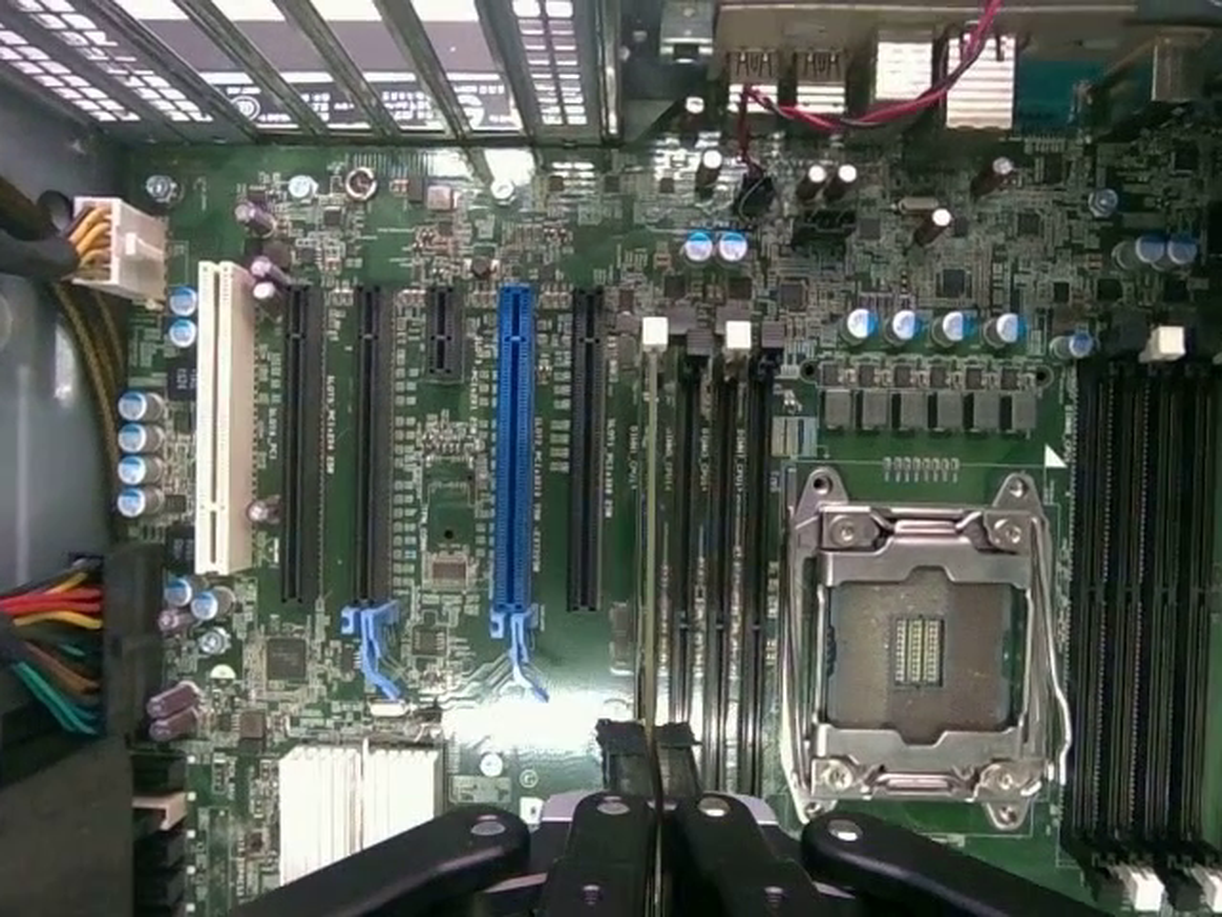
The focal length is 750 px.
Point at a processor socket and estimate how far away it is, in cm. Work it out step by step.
Pixel: (923, 692)
Edges: (921, 797), (930, 504)
Apparent span = √((930 − 921)² + (797 − 504)²) = 293 px
Actual span ≈ 8.3 cm
Distance from the camera = focal length × actual span / apparent span = 750 × 8.3 / 293 = 21.2 cm
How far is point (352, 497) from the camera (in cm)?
21.8
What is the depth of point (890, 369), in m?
0.214
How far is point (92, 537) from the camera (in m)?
0.212
